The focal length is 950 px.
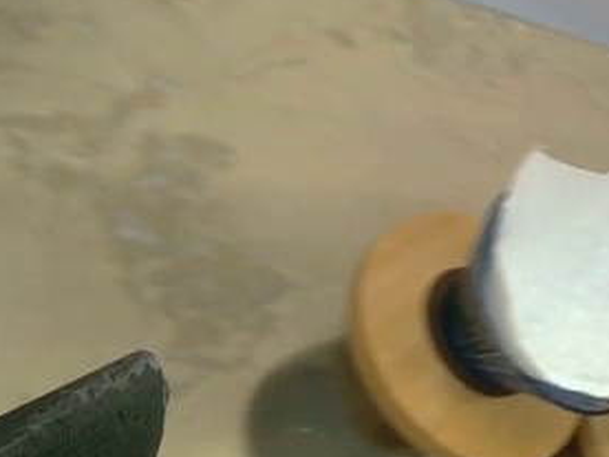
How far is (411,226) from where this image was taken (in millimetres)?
413

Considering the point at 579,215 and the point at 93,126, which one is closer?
the point at 579,215

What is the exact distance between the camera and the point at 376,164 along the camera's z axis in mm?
631

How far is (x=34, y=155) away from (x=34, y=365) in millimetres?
112

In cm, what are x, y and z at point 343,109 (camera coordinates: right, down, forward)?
(2.8, -7.9, 64.1)

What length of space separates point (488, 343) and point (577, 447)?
0.146 m

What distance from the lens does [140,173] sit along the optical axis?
1.767 ft

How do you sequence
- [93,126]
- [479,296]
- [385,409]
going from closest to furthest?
[479,296] < [385,409] < [93,126]

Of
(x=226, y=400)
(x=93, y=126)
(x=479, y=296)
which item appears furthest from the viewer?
(x=93, y=126)

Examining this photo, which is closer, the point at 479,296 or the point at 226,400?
the point at 479,296

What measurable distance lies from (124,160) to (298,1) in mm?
203

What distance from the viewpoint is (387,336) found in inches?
14.87

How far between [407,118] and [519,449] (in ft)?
1.089

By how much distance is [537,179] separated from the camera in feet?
1.100

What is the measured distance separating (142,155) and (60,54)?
0.071m

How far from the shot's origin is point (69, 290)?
48.7 centimetres

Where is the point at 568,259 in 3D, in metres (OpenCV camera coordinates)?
(0.093, 0.011, 0.325)

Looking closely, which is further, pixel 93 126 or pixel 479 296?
pixel 93 126

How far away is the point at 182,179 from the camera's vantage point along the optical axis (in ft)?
1.802

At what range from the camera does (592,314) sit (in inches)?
12.67

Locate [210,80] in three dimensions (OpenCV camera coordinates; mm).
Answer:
(-53, -89, 595)

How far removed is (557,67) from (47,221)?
47.8 centimetres

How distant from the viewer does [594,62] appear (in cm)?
83.7
